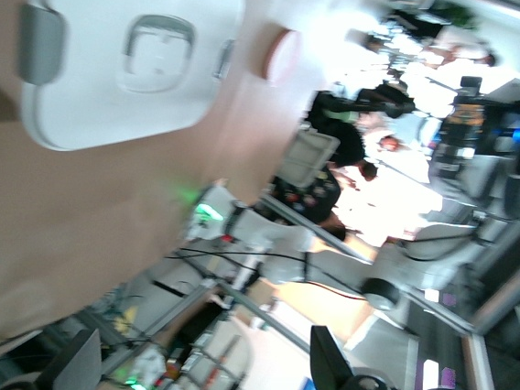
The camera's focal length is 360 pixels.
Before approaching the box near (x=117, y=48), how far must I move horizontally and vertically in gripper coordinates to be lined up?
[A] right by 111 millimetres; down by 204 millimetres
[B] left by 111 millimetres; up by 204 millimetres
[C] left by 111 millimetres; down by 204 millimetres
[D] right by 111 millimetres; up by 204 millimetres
[B] left by 111 millimetres; up by 204 millimetres
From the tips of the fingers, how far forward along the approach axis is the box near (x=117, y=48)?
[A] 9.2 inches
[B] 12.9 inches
[A] 9.2 inches
